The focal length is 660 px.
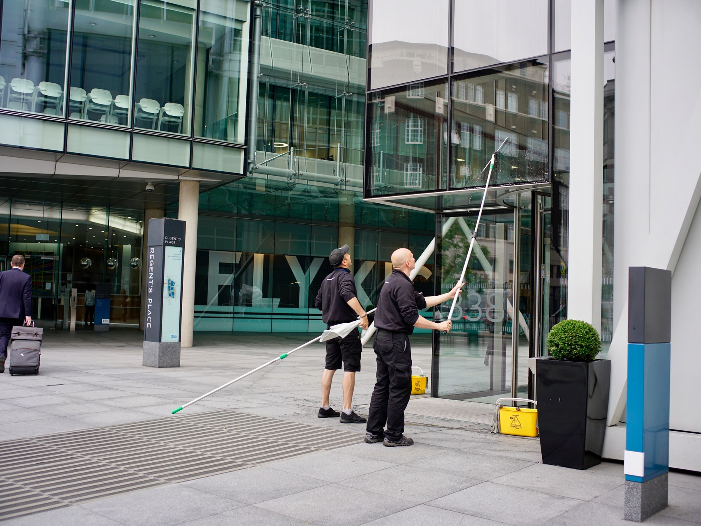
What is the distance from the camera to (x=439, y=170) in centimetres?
902

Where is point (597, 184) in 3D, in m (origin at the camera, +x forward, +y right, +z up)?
(6.53, 2.46, 0.78)

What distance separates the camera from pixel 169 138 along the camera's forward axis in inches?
698

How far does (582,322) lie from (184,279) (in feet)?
45.1

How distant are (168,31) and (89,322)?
41.9ft

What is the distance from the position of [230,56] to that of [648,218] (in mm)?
15399

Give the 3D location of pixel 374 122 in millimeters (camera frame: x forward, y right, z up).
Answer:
(9948, 364, 2123)

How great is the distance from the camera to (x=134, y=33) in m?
17.9

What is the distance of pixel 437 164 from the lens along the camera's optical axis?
357 inches

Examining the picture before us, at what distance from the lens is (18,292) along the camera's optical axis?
438 inches

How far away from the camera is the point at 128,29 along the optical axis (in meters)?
17.8

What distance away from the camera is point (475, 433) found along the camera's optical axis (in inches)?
286

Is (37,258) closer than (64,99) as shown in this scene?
No

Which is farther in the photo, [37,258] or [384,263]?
[384,263]

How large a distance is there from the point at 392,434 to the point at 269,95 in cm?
1712

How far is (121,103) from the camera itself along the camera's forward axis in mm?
17403

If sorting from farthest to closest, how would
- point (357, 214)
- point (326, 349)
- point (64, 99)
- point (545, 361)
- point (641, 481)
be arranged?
1. point (357, 214)
2. point (64, 99)
3. point (326, 349)
4. point (545, 361)
5. point (641, 481)

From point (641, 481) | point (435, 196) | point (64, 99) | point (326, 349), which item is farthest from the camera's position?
point (64, 99)

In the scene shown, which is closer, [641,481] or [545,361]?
[641,481]

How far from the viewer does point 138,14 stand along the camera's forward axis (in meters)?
17.9

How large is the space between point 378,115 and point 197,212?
38.0 feet

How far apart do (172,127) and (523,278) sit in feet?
40.9

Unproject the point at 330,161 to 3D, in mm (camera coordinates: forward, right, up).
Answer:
(21996, -683, 3402)
